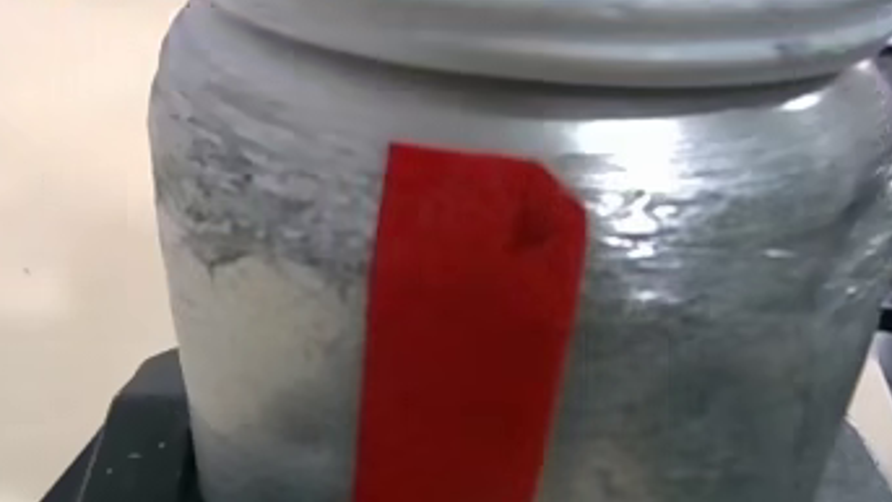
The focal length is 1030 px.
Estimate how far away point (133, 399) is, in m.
0.08
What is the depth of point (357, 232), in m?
0.06
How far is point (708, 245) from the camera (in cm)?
5.4
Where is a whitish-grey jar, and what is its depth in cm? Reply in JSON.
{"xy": [586, 329], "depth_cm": 5.4}
